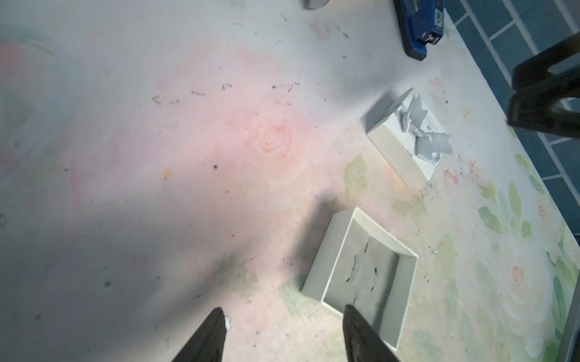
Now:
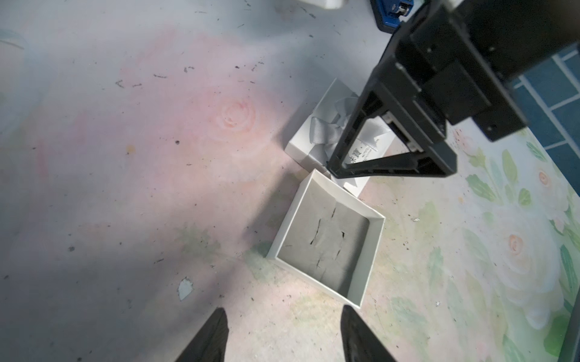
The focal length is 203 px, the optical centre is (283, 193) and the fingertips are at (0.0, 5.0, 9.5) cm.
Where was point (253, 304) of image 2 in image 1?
[288, 340]
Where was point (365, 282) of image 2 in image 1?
[400, 324]
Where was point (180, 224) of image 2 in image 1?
[218, 257]
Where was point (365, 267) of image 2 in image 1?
[398, 306]
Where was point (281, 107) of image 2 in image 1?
[316, 132]
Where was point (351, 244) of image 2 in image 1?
[383, 280]
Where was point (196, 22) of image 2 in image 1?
[234, 35]
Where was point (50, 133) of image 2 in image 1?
[83, 153]
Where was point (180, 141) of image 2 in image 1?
[218, 165]
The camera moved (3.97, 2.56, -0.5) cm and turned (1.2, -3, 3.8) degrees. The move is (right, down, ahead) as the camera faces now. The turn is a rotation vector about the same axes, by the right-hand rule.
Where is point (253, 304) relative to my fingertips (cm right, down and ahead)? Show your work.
In image 1: (288, 340)
Lens distortion: small
With the camera's turn undone = (288, 340) rotated by (-1.2, 3, -3.8) degrees = (309, 346)
Shift in x = 309 - 253 = 56 px
Pixels from centre = 309 - 283 = 26 px
Depth = (focal length * move right - pixels from centre * move ahead) / shift = (203 * 3.97 - 26 * (-0.5)) / 56 = (805.91 - (-13)) / 56 = 818.91 / 56 = 14.6 cm
Right of the camera: about -2.2 cm
Down from the camera: about 7.4 cm
Offset = (right, down, depth) - fingertips = (-2.2, 7.4, 14.6) - (0.0, 5.0, 9.5) = (-2.2, 2.4, 5.1) cm
Would the fingertips close on that exact spot? no
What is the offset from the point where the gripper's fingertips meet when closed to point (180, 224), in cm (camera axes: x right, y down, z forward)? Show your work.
In image 1: (218, 257)
Lens distortion: small
With the camera's turn undone = (218, 257) rotated by (-1.2, 3, -3.8) degrees = (234, 265)
Shift in x = 234 - 180 = 54 px
Pixels from centre = 234 - 283 = -49 px
Depth = (focal length * move right - pixels from centre * move ahead) / shift = (203 * 3.97 - (-49) * (-0.5)) / 54 = (805.91 - 24.5) / 54 = 781.41 / 54 = 14.5 cm
Right of the camera: about -7.3 cm
Down from the camera: about 2.0 cm
Offset = (right, down, depth) - fingertips = (-7.3, 2.0, 14.5) - (0.0, 5.0, 9.5) = (-7.3, -3.0, 5.0) cm
Would the fingertips close on that exact spot? no
